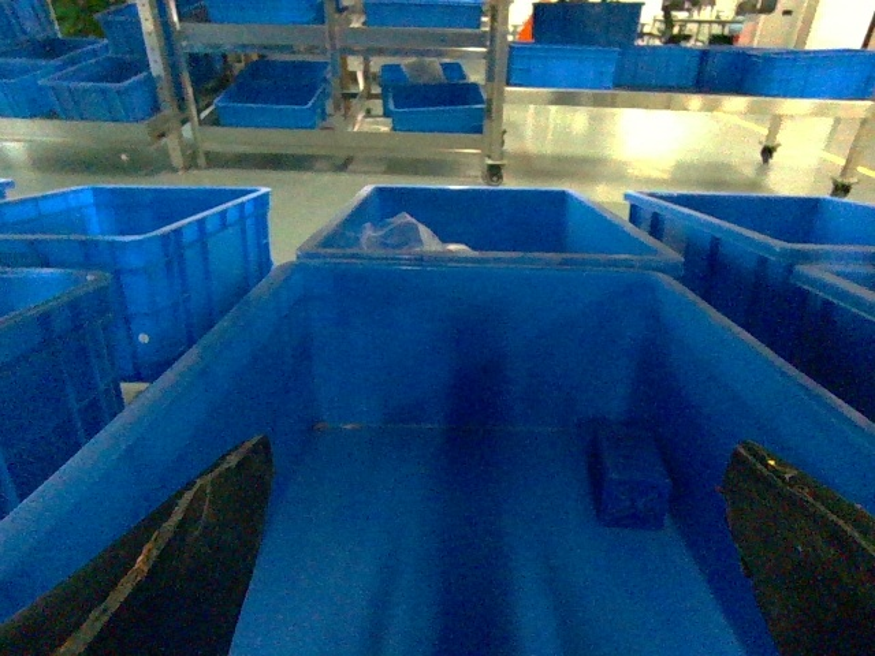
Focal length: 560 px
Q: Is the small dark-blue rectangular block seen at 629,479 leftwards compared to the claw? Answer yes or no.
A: No.
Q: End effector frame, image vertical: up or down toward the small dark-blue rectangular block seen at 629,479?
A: Down.
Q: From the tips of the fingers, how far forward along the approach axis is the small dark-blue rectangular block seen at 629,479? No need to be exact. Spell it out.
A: Two hundred six millimetres.
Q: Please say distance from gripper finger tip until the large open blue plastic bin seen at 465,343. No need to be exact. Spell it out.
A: Three hundred ninety millimetres.
